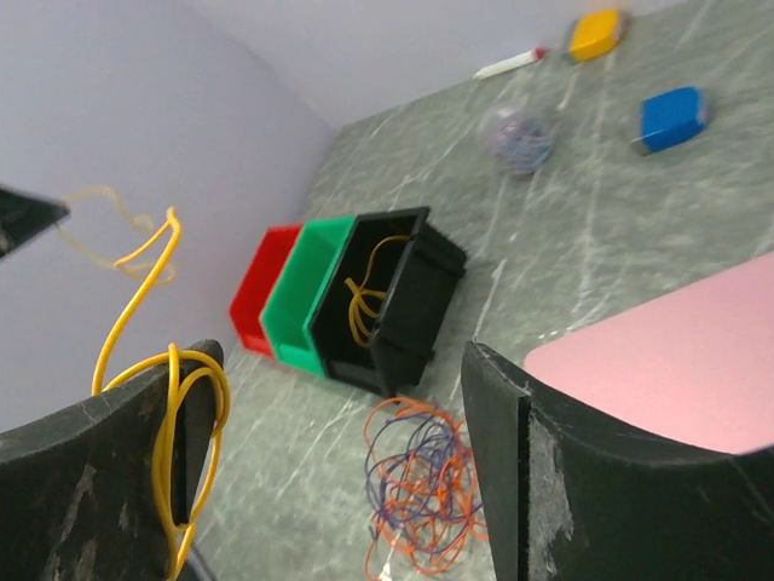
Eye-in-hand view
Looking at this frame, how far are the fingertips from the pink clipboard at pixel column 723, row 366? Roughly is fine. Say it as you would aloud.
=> twenty-eight centimetres
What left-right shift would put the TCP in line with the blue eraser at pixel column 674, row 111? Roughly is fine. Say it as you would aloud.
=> twenty-five centimetres right
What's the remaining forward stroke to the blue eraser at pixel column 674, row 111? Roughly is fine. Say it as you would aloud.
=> twenty-nine centimetres
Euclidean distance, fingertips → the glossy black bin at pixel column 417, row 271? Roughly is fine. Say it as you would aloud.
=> thirty-five centimetres
